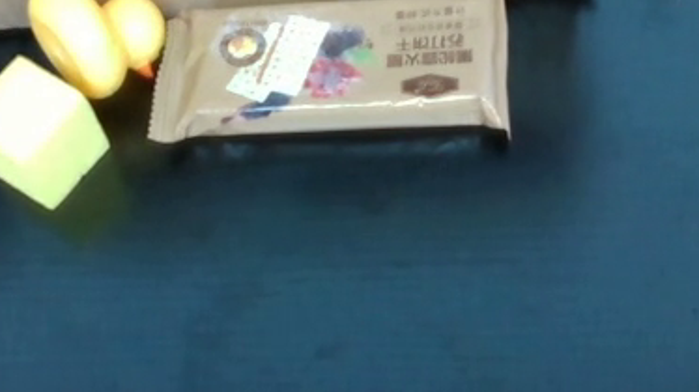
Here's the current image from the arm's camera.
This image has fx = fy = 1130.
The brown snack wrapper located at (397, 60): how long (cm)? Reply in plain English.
I'd guess 13.3 centimetres.
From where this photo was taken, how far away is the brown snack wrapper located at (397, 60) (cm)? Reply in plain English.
The camera is 43.0 centimetres from the brown snack wrapper located at (397, 60).
